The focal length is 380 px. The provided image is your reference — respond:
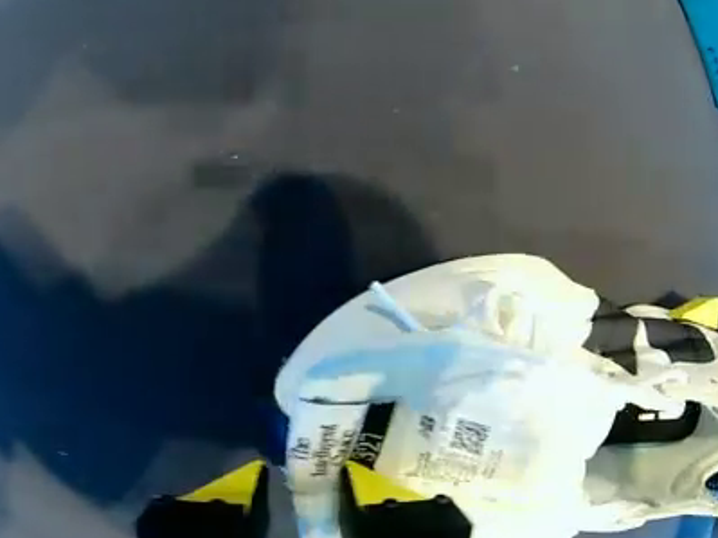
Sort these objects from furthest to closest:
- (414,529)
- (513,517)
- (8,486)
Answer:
(8,486) → (513,517) → (414,529)

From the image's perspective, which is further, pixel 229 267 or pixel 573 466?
pixel 229 267

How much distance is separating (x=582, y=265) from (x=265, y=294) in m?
0.168

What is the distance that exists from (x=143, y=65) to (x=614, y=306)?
0.915 ft

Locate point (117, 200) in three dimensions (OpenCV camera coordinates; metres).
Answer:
(-0.103, -0.033, 0.140)

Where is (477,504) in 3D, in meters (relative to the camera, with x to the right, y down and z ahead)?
(0.039, 0.069, 0.095)

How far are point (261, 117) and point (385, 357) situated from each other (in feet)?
0.374

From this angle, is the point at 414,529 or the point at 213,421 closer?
the point at 414,529

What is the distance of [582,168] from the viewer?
0.611 feet

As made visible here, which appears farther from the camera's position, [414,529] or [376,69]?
[376,69]

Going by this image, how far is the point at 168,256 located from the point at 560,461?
0.168 meters

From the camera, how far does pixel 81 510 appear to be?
0.135 meters

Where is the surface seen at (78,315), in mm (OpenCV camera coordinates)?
(-126, 18, 137)

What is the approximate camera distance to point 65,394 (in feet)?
0.444

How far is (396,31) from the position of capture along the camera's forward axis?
0.163m

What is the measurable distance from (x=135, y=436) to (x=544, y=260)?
0.219 metres

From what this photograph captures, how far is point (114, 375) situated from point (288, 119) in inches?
5.45

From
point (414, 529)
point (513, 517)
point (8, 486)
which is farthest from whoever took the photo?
point (8, 486)

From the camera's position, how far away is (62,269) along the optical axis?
135 millimetres

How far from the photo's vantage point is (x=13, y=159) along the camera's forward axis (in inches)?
4.97

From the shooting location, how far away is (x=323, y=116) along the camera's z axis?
0.157 metres

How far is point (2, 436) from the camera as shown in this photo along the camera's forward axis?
0.410ft

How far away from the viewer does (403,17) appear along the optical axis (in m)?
0.164
